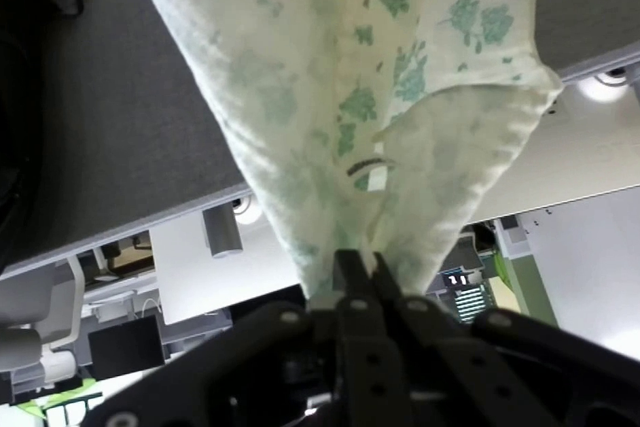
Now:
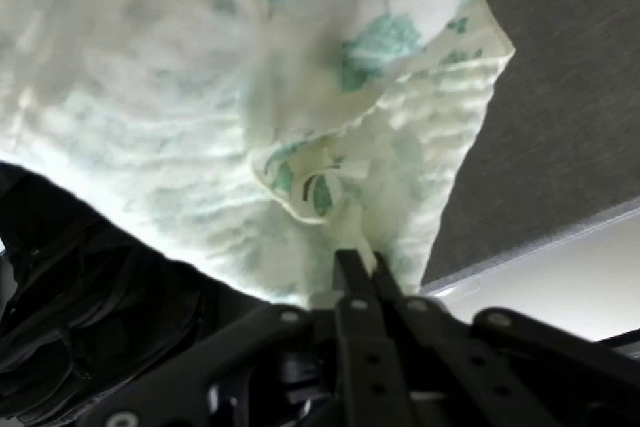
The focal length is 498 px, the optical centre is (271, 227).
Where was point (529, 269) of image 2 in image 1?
hidden
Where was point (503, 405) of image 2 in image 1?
on the gripper
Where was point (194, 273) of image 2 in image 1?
[15, 152]
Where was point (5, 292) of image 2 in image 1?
out of view
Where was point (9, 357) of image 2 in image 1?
out of view
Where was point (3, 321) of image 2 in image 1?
out of view
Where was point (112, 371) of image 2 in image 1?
out of view
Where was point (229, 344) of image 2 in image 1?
on the gripper
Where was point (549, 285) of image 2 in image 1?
hidden
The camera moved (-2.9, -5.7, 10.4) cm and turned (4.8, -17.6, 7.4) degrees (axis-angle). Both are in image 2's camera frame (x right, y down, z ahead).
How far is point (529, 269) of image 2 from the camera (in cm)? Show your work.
In image 1: hidden, so can't triangulate
Estimated depth ≈ 70.6 cm
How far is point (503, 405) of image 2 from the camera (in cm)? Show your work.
In image 1: it moves with the camera, so can't triangulate
Estimated depth ≈ 8.5 cm
